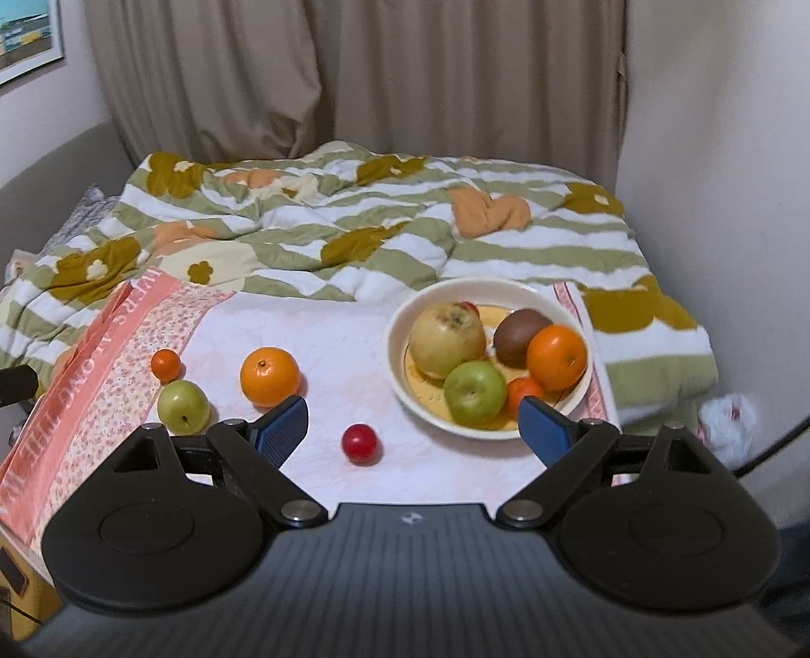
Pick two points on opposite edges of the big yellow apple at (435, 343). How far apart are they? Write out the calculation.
Physical size ≈ 7.0 cm
Edge pixels: (411, 356), (481, 321)
Apparent size = √((481 - 411)² + (356 - 321)²) = 78 px
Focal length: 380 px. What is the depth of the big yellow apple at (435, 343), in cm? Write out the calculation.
Distance from the camera = focal length × physical size / apparent size = 380 × 7.0 / 78 = 34.1 cm
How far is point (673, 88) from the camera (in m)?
0.715
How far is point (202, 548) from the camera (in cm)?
4.2
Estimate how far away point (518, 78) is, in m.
1.137
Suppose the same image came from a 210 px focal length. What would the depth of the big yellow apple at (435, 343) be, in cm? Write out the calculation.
Distance from the camera = focal length × physical size / apparent size = 210 × 7.0 / 78 = 18.8 cm
